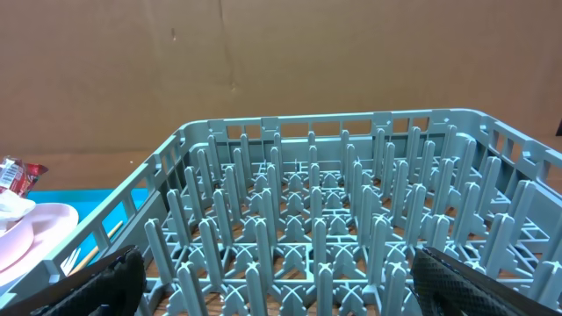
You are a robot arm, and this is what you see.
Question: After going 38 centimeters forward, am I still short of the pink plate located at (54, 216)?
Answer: No.

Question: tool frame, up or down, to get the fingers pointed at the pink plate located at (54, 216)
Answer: Down.

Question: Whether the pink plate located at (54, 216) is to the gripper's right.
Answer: No.

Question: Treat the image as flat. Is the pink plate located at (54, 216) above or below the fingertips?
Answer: Above.

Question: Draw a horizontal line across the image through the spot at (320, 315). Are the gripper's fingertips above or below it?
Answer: Above.

